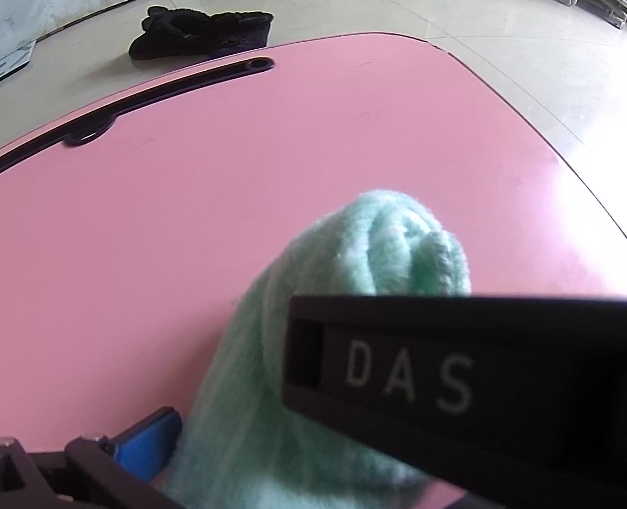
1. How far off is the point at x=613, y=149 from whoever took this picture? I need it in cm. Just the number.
69.2
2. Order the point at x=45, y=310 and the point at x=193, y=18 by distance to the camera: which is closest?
point at x=45, y=310
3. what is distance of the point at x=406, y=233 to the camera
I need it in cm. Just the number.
11.5
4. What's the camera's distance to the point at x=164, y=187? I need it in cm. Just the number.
21.8
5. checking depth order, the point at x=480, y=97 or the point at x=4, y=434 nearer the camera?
point at x=4, y=434
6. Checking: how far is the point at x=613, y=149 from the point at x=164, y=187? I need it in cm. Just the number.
88.9
